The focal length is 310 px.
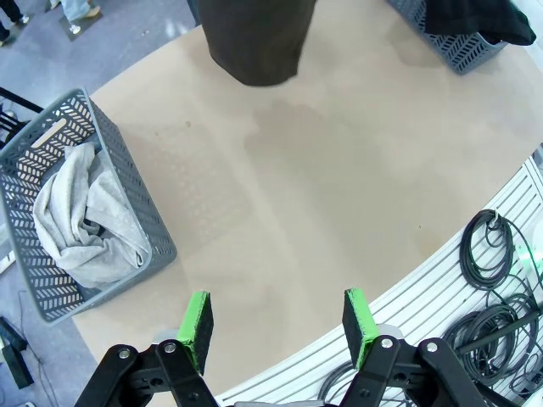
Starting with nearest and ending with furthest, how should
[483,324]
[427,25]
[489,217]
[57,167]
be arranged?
[427,25], [57,167], [483,324], [489,217]

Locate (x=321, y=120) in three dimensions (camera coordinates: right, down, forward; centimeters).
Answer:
(8.3, -14.1, 49.2)

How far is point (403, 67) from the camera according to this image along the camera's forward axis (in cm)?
50.5

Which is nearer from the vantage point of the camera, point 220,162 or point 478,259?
point 220,162

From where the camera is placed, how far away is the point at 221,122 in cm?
49.5

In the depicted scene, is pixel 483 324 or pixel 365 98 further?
pixel 483 324

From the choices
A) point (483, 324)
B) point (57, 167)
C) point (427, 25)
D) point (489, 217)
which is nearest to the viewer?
point (427, 25)

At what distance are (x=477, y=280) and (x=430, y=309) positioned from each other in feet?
0.439

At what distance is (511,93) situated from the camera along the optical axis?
497 millimetres

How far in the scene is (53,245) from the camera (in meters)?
0.356

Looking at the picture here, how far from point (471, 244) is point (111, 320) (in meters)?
0.753

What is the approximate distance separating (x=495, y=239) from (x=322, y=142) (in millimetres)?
494

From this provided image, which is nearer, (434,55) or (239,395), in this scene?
(434,55)

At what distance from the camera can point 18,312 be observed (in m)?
1.323

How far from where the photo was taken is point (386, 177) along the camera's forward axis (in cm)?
47.6

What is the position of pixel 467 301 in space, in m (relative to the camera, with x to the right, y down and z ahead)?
(0.451, 0.220, 0.577)

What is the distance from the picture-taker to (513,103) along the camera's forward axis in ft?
1.620

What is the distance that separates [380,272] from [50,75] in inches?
85.89

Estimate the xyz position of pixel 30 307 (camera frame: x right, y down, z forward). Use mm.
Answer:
(-1406, 596, 1329)

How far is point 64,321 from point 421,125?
1802 mm

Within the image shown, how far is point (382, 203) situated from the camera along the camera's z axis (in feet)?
1.543

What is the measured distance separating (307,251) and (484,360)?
1.760 feet

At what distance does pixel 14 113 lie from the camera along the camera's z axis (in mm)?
1501
